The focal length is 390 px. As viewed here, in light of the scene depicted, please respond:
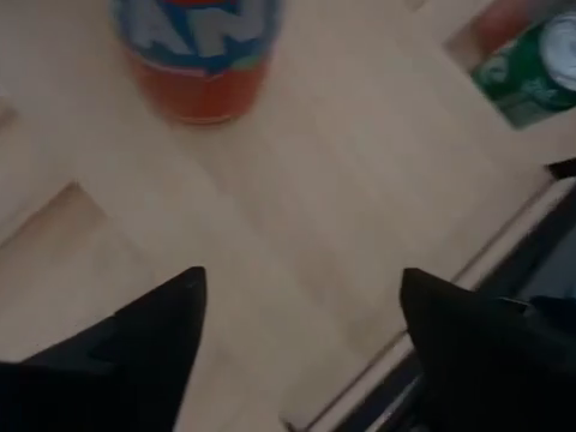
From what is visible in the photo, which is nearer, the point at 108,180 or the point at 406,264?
the point at 108,180

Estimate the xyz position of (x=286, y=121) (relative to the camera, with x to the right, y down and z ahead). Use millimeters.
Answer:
(-1, -48, 199)

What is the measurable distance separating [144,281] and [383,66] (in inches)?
9.37

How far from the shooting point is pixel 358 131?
20.6cm

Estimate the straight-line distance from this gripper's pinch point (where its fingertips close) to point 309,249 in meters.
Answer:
0.085

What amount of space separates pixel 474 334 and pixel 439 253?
0.459ft

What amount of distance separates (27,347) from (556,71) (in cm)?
43.0

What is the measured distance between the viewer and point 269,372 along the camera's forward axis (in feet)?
0.606

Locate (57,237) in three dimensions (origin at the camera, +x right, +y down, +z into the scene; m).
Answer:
(-0.186, 0.017, 0.302)

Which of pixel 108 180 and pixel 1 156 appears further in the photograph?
pixel 1 156

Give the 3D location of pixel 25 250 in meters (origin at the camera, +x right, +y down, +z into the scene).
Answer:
(-0.208, 0.027, 0.297)

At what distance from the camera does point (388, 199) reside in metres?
0.206

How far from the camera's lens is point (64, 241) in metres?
0.303

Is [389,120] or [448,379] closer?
[448,379]

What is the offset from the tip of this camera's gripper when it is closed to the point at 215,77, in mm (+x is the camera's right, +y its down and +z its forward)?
(-33, -73, 38)

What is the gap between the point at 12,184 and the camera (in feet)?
0.982

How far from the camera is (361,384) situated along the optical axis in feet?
0.635

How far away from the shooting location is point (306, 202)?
0.646 feet

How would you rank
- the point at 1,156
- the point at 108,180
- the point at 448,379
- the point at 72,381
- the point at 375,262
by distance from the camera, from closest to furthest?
1. the point at 72,381
2. the point at 448,379
3. the point at 108,180
4. the point at 375,262
5. the point at 1,156

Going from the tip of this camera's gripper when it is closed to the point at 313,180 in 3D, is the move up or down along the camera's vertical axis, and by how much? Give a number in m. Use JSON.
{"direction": "up", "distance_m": 0.038}

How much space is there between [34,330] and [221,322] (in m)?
0.205

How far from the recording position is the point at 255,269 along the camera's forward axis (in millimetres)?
188

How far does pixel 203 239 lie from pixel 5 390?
15.1cm

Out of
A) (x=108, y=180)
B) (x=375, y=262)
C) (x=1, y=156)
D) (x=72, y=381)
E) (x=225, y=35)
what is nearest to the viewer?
(x=72, y=381)

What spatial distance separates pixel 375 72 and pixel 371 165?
51mm

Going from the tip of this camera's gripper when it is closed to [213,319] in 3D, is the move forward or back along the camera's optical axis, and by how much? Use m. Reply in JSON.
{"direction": "forward", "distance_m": 0.073}

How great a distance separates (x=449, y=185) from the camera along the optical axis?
0.214 metres
